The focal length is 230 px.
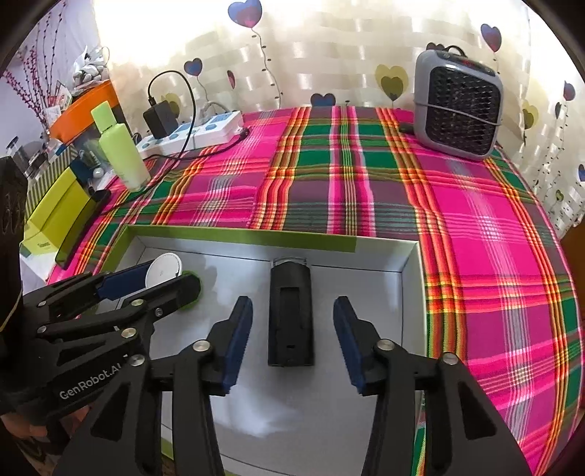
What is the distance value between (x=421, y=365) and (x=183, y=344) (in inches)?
5.75

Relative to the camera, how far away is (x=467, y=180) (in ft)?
0.613

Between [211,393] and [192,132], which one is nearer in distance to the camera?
[211,393]

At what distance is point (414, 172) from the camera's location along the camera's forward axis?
0.667 feet

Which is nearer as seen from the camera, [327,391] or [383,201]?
[327,391]

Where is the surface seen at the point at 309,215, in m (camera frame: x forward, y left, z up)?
(0.188, -0.015, 0.026)

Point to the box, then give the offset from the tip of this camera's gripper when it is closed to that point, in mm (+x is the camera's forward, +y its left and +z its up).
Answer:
[241, 234], offset (16, 33, 44)

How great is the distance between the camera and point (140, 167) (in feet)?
0.879

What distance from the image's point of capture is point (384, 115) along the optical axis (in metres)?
0.296

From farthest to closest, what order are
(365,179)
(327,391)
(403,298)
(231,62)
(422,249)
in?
(231,62) → (365,179) → (422,249) → (403,298) → (327,391)

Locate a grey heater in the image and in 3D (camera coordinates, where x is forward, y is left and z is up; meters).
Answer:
(456, 114), at (0.168, -0.187, 0.148)

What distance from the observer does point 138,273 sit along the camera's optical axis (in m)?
0.139

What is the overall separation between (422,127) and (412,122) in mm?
91

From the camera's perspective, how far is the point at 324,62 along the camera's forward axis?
29.7cm

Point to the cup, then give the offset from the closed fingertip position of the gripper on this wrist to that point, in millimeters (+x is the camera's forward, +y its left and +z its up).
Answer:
(164, 269), offset (7, 87, 20)

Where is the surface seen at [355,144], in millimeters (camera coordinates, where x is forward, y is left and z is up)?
(249, -79, 124)

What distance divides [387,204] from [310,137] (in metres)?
0.152

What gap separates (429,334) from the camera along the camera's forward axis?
11.4 cm

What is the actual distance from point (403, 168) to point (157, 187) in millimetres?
313

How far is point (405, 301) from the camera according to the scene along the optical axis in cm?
12.3
